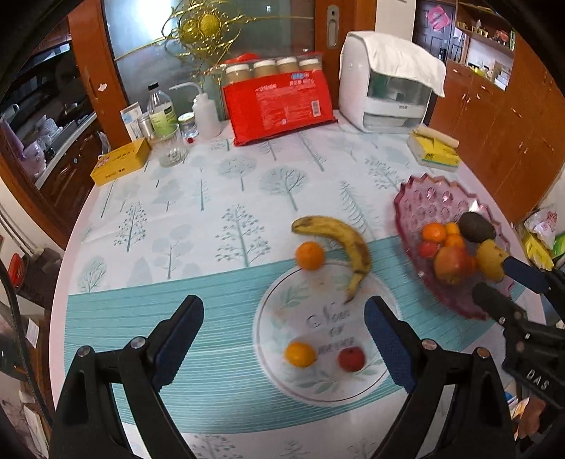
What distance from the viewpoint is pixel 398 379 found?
0.065 m

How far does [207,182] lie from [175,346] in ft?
1.316

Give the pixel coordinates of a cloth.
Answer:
[395, 56]

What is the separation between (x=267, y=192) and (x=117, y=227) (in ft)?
1.094

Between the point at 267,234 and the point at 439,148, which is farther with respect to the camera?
the point at 439,148

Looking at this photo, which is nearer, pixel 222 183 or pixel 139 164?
pixel 222 183

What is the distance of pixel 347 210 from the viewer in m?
0.371

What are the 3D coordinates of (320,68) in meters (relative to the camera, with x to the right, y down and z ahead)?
(0.103, -0.454, 0.438)

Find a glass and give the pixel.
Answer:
(171, 149)

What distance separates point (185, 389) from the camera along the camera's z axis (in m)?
0.214

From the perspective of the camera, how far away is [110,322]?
0.258 metres

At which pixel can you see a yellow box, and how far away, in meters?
(120, 166), 0.451 meters

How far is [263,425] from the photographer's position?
0.192 metres

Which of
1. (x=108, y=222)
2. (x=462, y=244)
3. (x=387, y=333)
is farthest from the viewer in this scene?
(x=108, y=222)

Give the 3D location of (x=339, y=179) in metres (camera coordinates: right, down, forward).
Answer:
(0.119, -0.121, 0.417)

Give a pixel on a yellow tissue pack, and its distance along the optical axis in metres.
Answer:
(433, 152), 0.414 metres

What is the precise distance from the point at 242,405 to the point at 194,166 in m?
0.481

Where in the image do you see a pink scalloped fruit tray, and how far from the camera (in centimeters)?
[433,197], 33.5 centimeters

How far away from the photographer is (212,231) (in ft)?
1.161

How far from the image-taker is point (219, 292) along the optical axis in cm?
29.4

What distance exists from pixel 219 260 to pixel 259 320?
11.3cm

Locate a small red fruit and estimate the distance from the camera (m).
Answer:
[352, 358], 0.214 m

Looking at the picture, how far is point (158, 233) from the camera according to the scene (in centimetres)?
35.4
